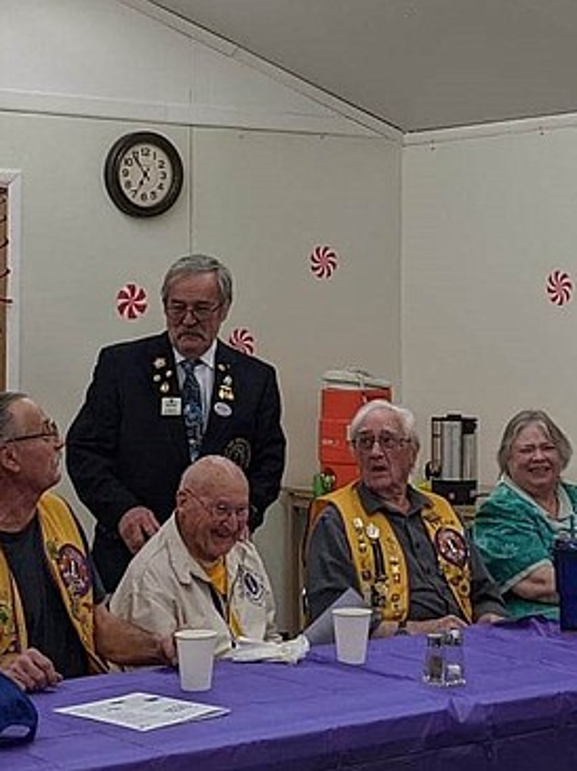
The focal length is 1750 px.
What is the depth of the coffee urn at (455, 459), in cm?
633.6
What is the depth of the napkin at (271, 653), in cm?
322.1
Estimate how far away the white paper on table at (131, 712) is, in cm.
274.2
